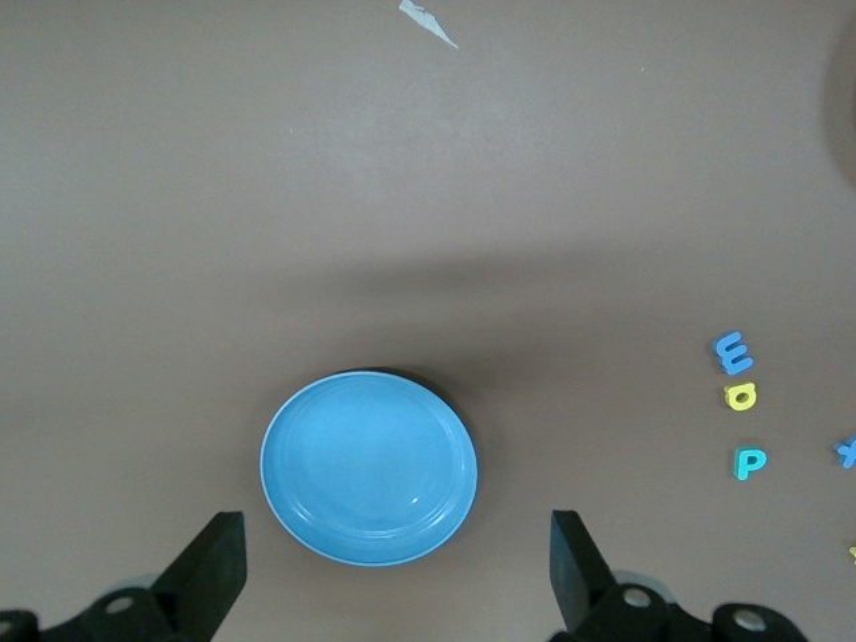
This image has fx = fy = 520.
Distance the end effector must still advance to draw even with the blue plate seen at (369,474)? 0.319 meters
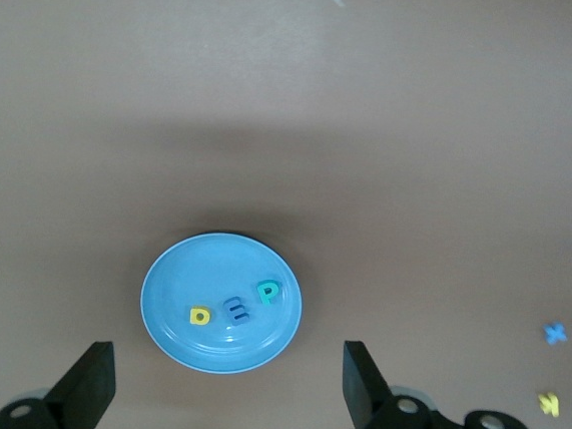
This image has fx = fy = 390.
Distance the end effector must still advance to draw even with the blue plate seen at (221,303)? 0.328 meters
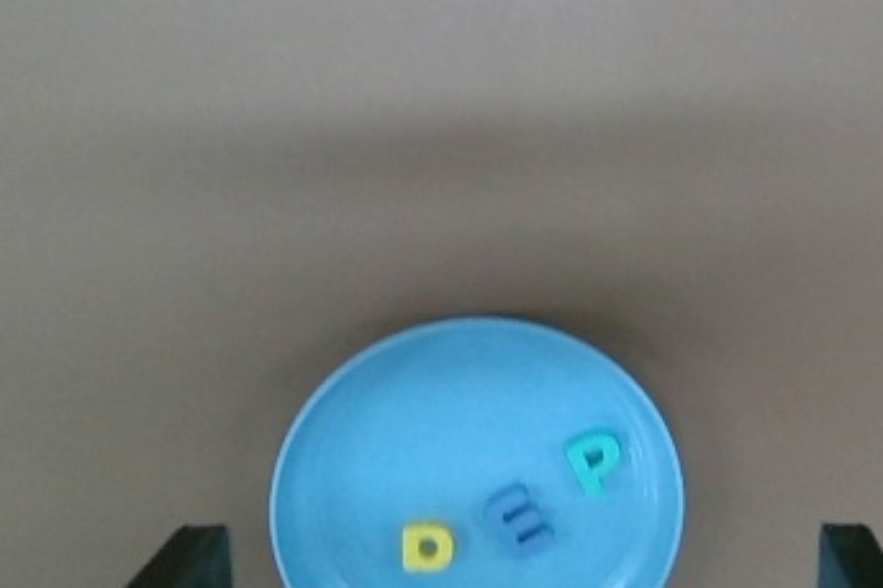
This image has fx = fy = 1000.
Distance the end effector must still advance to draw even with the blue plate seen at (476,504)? 0.323 meters
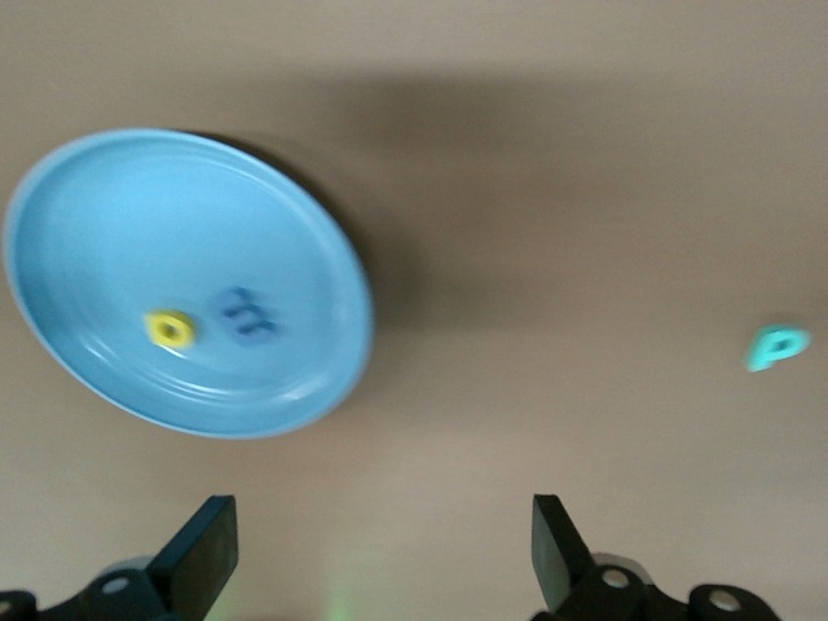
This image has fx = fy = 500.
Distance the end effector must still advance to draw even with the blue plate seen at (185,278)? 0.137 meters
